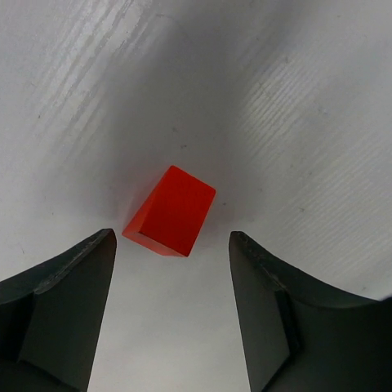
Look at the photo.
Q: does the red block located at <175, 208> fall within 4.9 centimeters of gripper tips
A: yes
